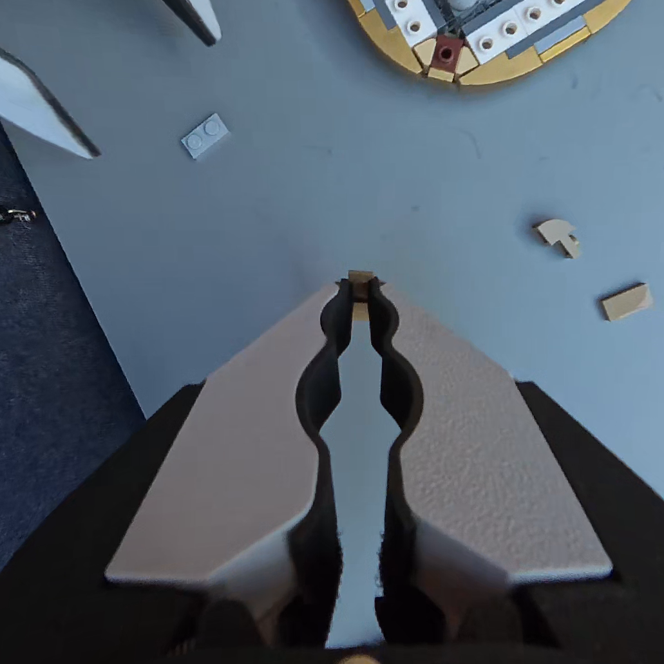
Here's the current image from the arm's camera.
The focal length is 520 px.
Query: How much distance separates the camera from the spot at (277, 504)?
Result: ~0.074 m
Query: What's the z-distance of the spot at (443, 516) from the camera?
Result: ~0.070 m
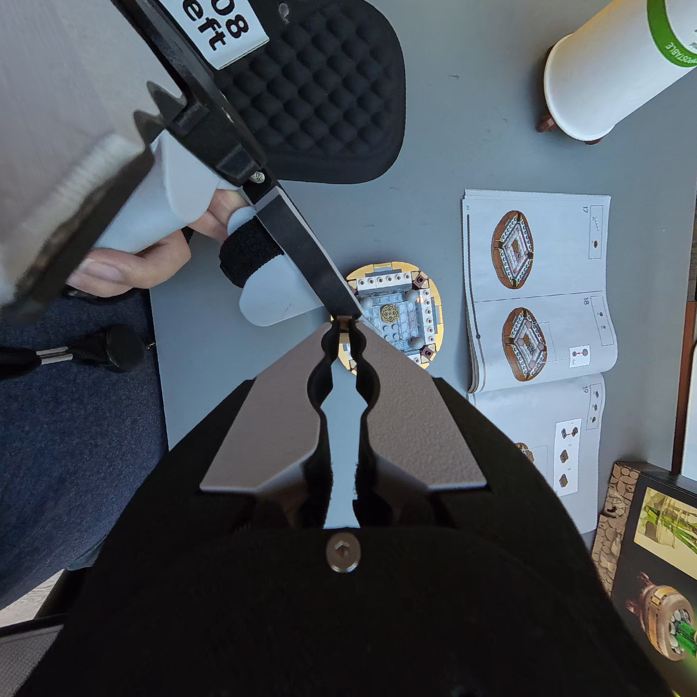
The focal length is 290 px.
Query: How much distance separates the camera from the spot at (585, 418)?
Result: ~0.332 m
Query: What's the z-distance of the spot at (370, 247) from the camera?
Result: ~0.253 m
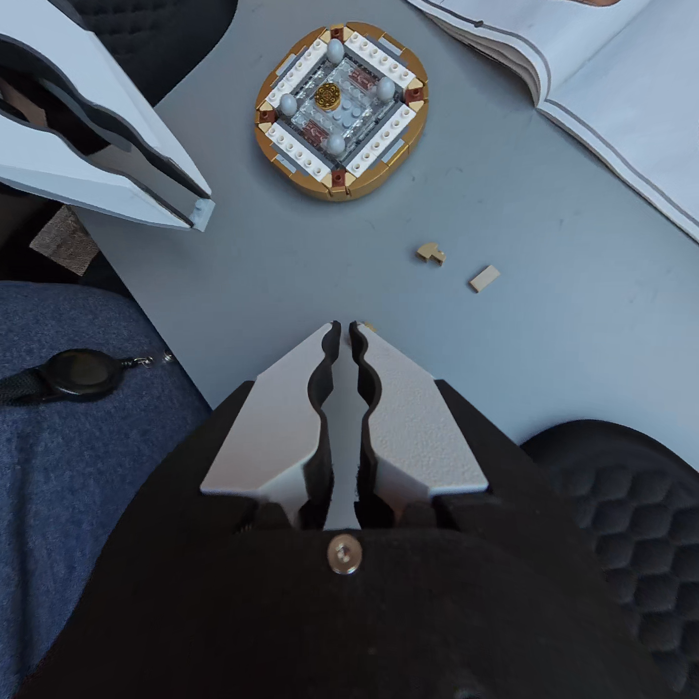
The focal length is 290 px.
Query: How much distance separates the camera from the spot at (633, 334)?
Result: ~0.157 m
Query: What's the z-distance of the spot at (20, 60) from the camera?
Result: ~0.111 m
